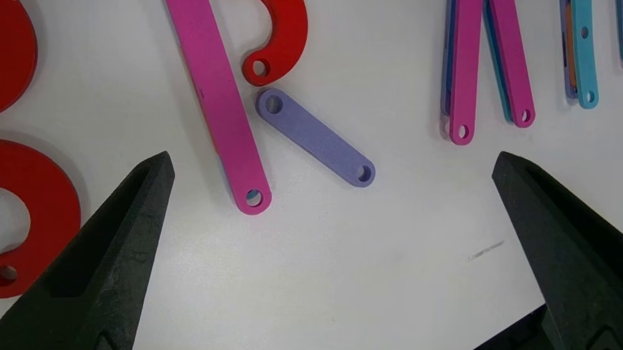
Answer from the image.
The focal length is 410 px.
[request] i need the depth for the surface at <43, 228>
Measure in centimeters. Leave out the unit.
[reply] 18.4
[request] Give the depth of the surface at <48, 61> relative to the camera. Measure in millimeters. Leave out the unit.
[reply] 186
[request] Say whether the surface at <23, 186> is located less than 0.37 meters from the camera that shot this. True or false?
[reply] true
